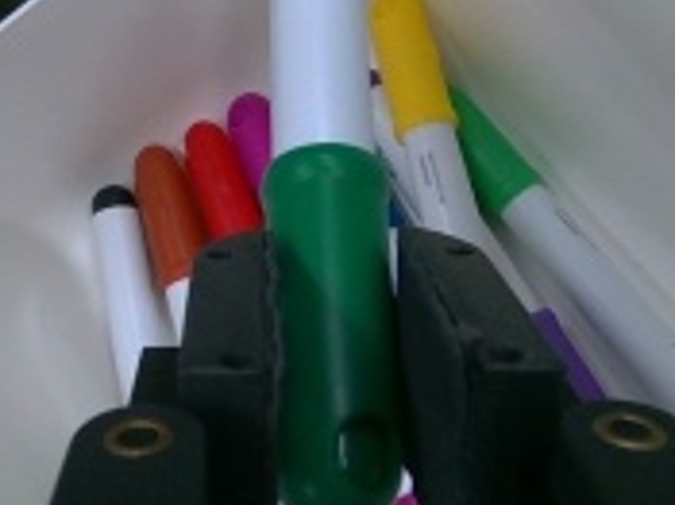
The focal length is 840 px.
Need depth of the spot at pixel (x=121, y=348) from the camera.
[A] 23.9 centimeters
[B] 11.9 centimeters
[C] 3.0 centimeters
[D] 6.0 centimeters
A
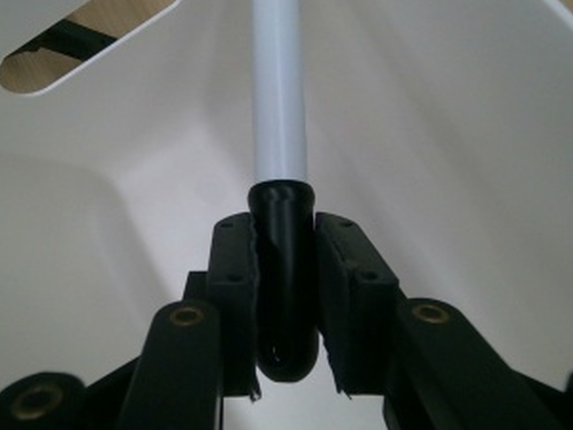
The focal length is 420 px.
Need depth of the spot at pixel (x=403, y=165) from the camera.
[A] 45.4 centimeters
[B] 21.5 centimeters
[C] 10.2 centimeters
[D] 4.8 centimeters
B
